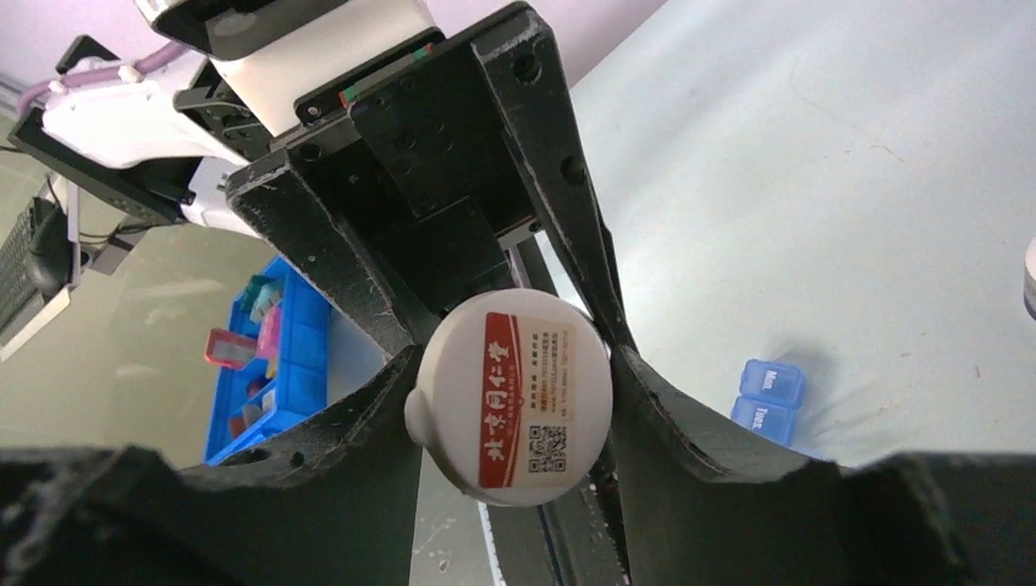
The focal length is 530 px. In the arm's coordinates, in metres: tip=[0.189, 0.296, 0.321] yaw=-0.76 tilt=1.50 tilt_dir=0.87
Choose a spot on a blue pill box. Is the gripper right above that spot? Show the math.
Blue pill box: pixel (771, 379)
Where the gripper would land: (801, 523)
Gap right in the image ≈ 0.012 m, ignoring height (the point only appears left of the landing spot because of the viewpoint)
Gap up in the image ≈ 0.092 m
Image right, in the arm's axes = (cos(yaw), sin(yaw)) = (cos(-0.76), sin(-0.76)) = (0.725, -0.689)
Image up, in the arm's axes = (-sin(yaw), cos(yaw)) = (0.689, 0.725)
Move = gap right * image right + gap up * image up = 0.012 * (0.725, -0.689) + 0.092 * (0.689, 0.725) = (0.072, 0.058) m
Goal = tip + move = (0.189, 0.296) + (0.072, 0.058) = (0.261, 0.354) m
Distance to move = sqrt(0.072^2 + 0.058^2) = 0.092 m
Lined up (within 0.02 m)? 0.092 >= 0.02, so no
